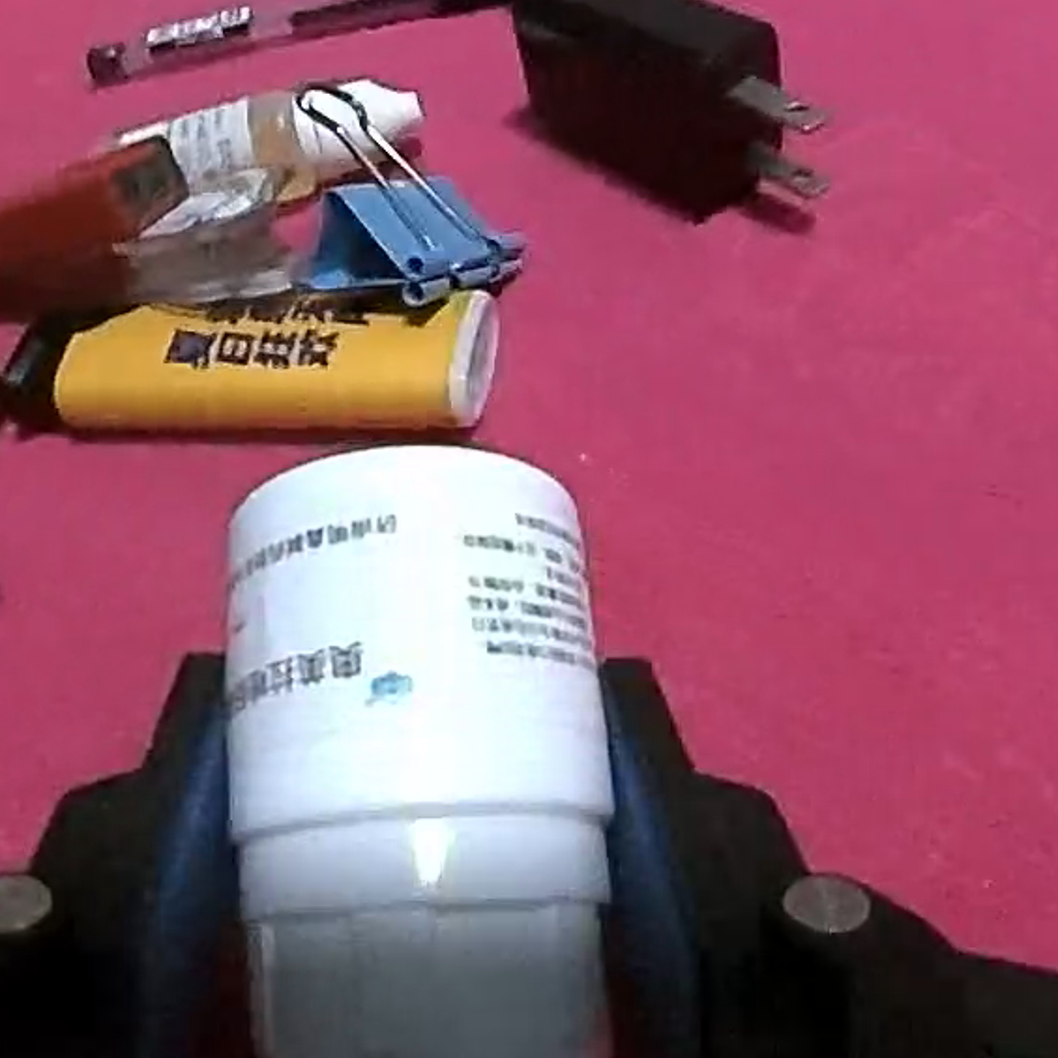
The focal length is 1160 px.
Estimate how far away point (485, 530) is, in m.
0.103
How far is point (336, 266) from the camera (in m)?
0.172
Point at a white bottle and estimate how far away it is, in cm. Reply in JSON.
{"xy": [422, 779], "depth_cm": 9.1}
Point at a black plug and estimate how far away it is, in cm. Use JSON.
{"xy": [650, 79], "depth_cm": 17.0}
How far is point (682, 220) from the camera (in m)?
0.183
